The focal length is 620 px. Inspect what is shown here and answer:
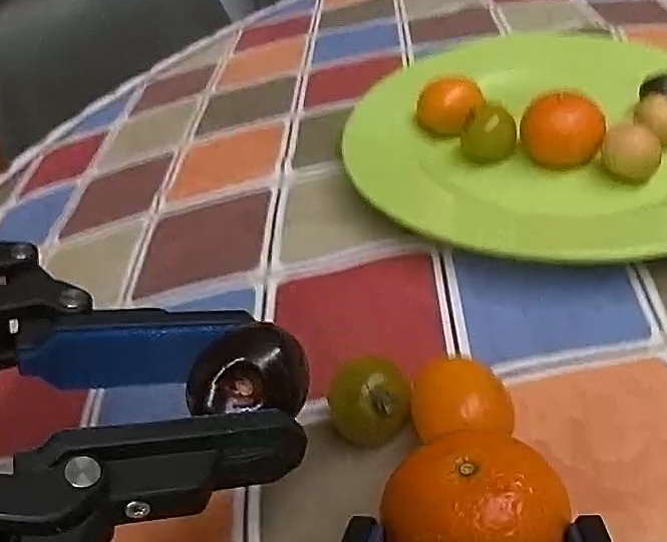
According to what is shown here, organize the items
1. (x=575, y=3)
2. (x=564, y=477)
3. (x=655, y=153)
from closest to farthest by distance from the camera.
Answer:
(x=564, y=477) → (x=655, y=153) → (x=575, y=3)

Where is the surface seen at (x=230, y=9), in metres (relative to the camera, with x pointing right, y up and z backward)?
(-0.210, 0.485, -1.076)

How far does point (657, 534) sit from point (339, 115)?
0.969 feet

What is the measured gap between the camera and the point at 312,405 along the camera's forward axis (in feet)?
0.699

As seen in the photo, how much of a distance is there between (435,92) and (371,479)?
7.91 inches

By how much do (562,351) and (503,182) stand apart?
0.101 meters

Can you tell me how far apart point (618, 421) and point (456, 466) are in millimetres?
97

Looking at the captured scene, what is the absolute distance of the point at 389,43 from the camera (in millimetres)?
450

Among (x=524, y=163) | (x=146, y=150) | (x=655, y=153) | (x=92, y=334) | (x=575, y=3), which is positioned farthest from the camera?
(x=575, y=3)

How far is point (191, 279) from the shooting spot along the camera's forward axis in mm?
285

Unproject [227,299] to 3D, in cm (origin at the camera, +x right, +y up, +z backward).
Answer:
(-4.6, -1.1, -26.8)

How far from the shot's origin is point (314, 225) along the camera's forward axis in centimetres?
29.1

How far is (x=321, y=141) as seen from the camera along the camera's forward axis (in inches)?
13.87

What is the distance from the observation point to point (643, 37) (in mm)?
391

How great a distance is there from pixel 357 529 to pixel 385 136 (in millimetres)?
235

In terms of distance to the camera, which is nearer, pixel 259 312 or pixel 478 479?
pixel 478 479

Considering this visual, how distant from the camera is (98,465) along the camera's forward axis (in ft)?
0.332

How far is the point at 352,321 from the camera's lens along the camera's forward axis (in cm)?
23.9

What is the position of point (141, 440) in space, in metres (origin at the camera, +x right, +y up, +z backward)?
(-0.037, -0.030, -0.109)

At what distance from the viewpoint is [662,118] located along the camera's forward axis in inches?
10.30

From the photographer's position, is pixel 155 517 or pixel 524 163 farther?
pixel 524 163

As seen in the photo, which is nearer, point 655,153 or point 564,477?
point 564,477
